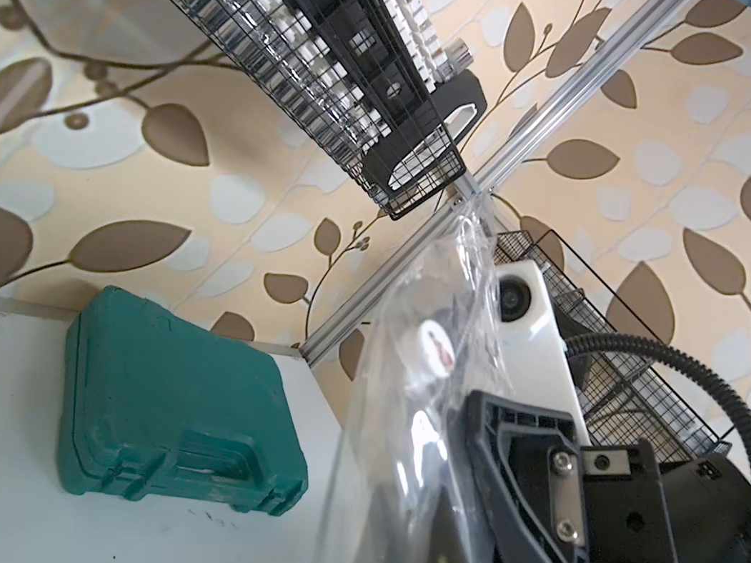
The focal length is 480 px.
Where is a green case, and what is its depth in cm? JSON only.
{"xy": [172, 399], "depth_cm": 44.7}
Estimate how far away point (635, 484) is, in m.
0.19
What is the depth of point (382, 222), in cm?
79.1
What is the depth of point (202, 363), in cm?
51.9
